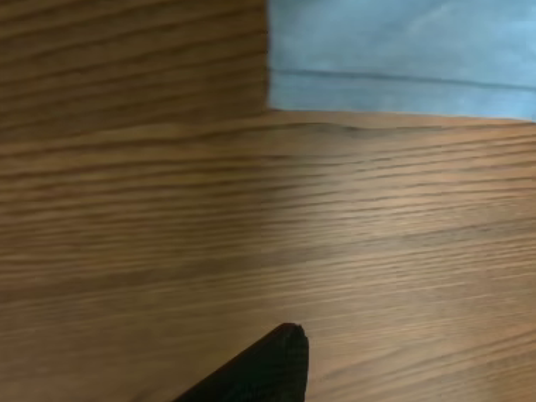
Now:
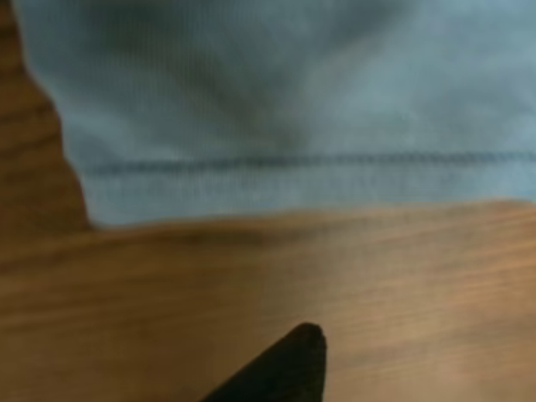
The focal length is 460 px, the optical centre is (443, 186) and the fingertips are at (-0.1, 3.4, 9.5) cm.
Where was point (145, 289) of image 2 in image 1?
[283, 163]
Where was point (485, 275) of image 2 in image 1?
[499, 180]
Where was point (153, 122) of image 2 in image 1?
[321, 44]
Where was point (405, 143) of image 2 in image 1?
[460, 73]
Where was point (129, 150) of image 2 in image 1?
[304, 61]
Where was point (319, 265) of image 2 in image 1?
[393, 158]
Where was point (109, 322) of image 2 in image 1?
[249, 187]
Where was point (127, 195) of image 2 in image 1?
[296, 90]
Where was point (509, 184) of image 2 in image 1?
[521, 108]
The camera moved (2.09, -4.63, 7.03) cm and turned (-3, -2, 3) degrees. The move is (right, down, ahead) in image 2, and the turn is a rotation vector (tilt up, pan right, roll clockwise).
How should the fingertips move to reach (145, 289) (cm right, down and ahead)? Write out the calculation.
In image 1: (283, 163)
Lens distortion: small
Corrected for the turn = (283, 163) rotated by (3, 2, -3) degrees = (299, 147)
Shift in x = 299 - 145 = 154 px
Pixels from centre = 299 - 443 = -144 px
Depth = (focal length * move right - pixels from centre * move ahead) / shift = (460 * 2.09 - (-144) * 7.03) / 154 = (961.4 - (-1012.32)) / 154 = 1973.72 / 154 = 12.8 cm
Right of the camera = (x - centre x) * depth / focal length = (145 - 443) * 12.8 / 460 = -8.3 cm
Down from the camera = (y - centre y) * depth / focal length = (289 - 186) * 12.8 / 460 = 2.9 cm
Offset = (right, down, depth) - fingertips = (-8.3, 2.9, 12.8) - (-0.1, 3.4, 9.5) = (-8.2, -0.5, 3.3) cm
If I closed now, would that point be between the fingertips? no
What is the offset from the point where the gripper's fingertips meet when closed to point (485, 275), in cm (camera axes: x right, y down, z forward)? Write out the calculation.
In image 1: (499, 180)
Lens distortion: small
Corrected for the turn = (499, 180) rotated by (3, 2, -3) degrees = (514, 152)
Shift in y = 152 - 275 = -123 px
Pixels from centre = 152 - 186 = -34 px
Depth = (focal length * move down - pixels from centre * move ahead) / shift = (460 * (-4.63) - (-34) * 7.03) / (-123) = (-2129.8 - (-239.02)) / (-123) = -1890.78 / (-123) = 15.4 cm
Right of the camera = (x - centre x) * depth / focal length = (485 - 443) * 15.4 / 460 = 1.4 cm
Down from the camera = (y - centre y) * depth / focal length = (275 - 186) * 15.4 / 460 = 3.0 cm
Offset = (right, down, depth) - fingertips = (1.4, 3.0, 15.4) - (-0.1, 3.4, 9.5) = (1.5, -0.4, 5.9) cm
If I closed now, would that point be between the fingertips? no
